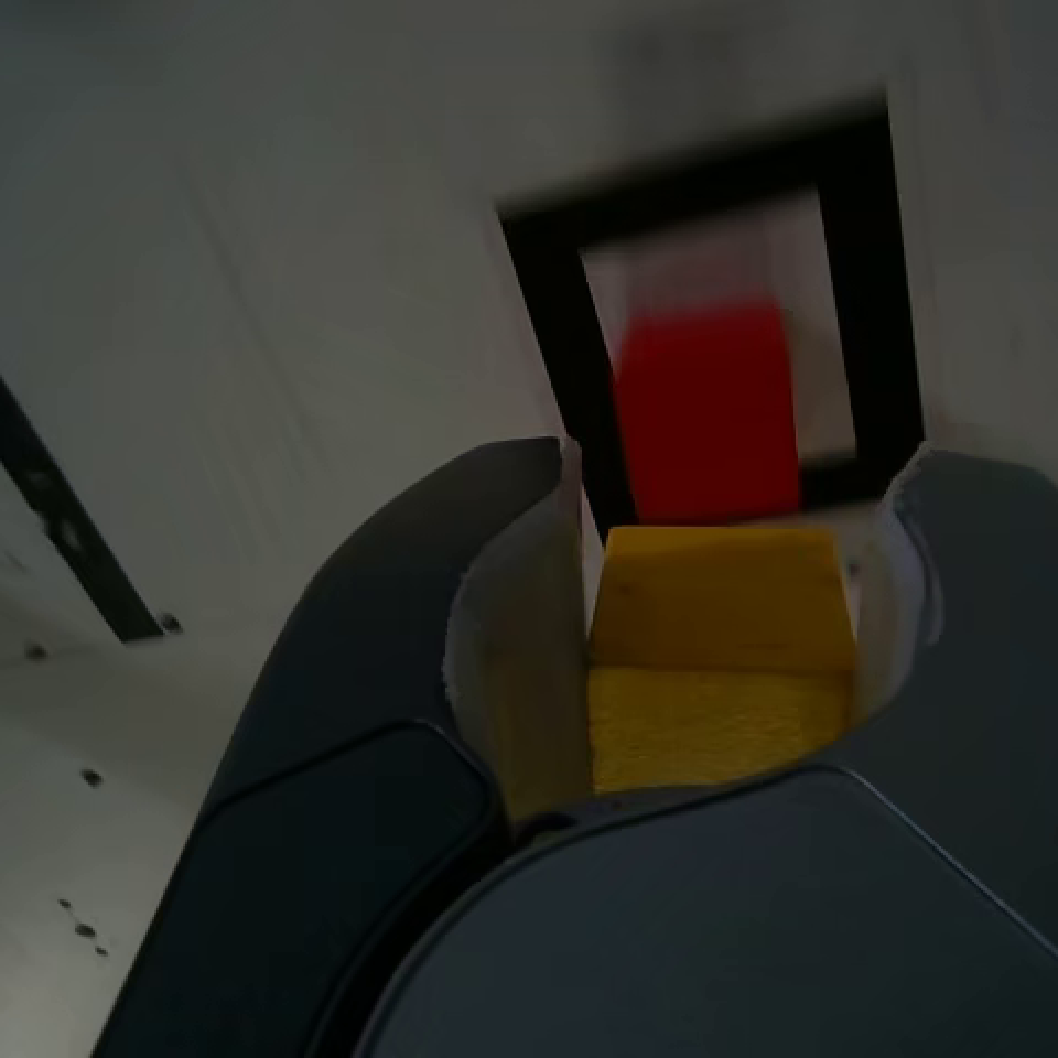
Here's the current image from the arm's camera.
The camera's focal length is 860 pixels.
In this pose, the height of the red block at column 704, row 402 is 4.9 cm.
